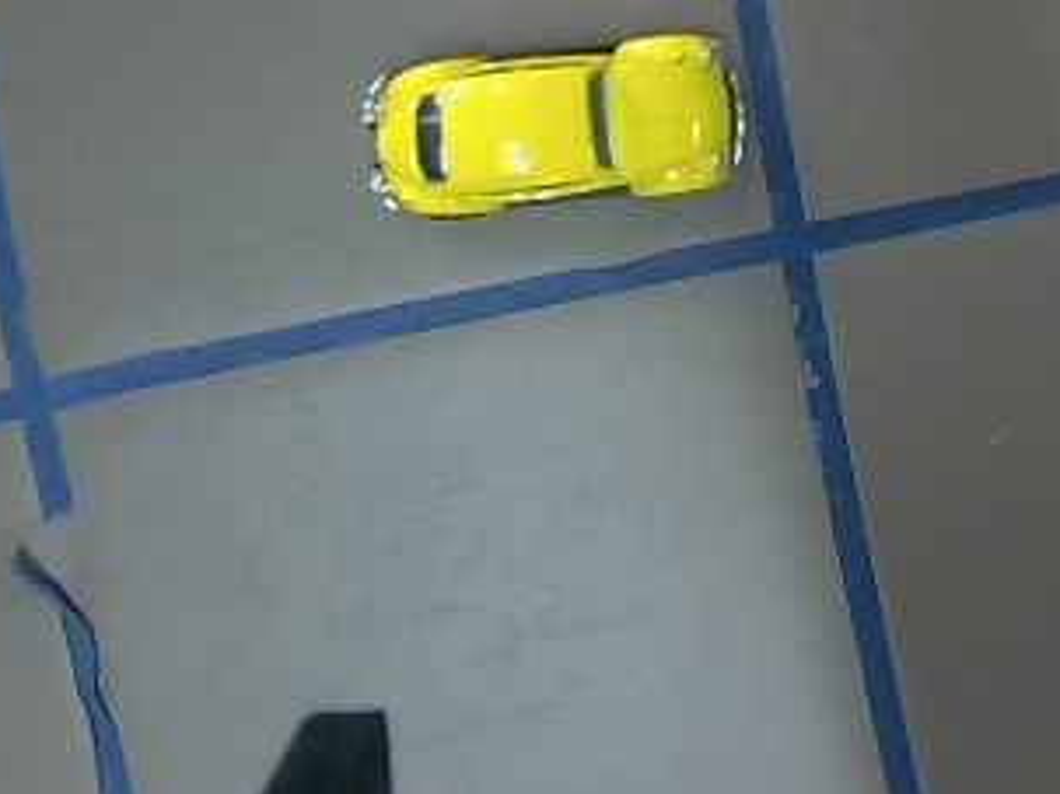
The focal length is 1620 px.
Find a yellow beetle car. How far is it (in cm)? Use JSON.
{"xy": [477, 138], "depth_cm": 45.0}
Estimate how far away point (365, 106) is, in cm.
47.2
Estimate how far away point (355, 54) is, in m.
0.471
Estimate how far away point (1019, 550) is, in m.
0.486
